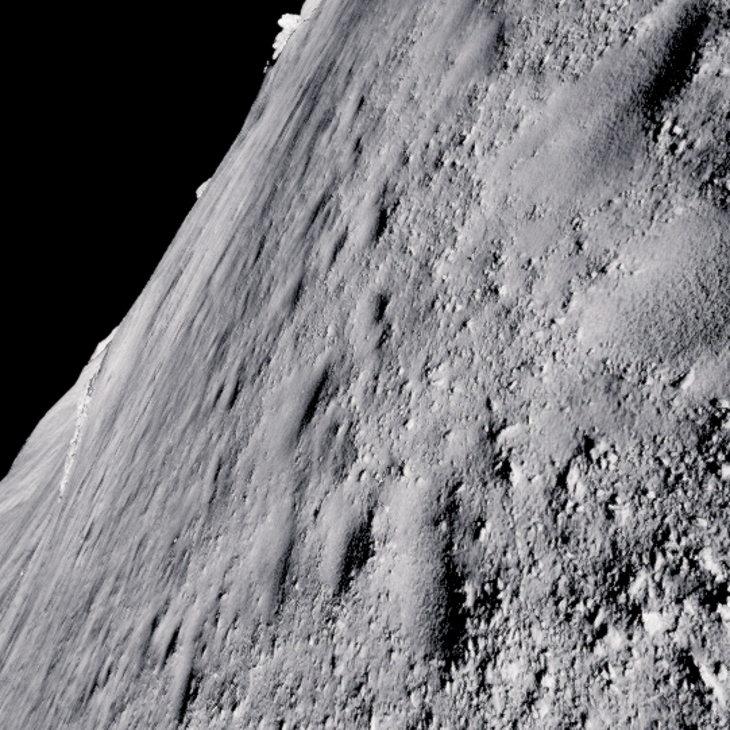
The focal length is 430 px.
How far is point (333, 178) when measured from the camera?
7.54 m

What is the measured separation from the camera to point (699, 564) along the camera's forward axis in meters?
1.78

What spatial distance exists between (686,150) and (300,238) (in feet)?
20.8

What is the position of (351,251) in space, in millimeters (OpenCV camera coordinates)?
(-191, -1522, 5685)

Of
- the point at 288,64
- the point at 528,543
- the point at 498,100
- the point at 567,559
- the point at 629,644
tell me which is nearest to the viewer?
the point at 629,644

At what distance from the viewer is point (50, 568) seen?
2203 cm

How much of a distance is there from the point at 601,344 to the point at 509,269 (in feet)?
3.30

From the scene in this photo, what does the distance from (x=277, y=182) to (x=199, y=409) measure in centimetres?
682

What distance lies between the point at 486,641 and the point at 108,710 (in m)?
7.75

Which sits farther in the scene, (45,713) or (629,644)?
(45,713)

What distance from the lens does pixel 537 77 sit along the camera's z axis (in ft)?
12.2

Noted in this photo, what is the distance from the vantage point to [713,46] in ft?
8.10

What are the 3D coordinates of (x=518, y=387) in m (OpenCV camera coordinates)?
(0.96, 0.14, 2.76)

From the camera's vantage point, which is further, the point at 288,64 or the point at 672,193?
the point at 288,64

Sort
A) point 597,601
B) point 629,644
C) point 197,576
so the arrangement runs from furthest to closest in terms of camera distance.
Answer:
point 197,576 → point 597,601 → point 629,644

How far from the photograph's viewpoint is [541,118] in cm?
349

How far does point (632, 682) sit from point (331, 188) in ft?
24.1

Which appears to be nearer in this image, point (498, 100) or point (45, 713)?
point (498, 100)

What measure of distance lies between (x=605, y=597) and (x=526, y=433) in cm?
87

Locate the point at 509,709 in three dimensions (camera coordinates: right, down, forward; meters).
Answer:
(0.68, 1.63, 2.17)

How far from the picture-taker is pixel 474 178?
156 inches

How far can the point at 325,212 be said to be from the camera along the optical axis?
7.19m

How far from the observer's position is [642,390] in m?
2.16
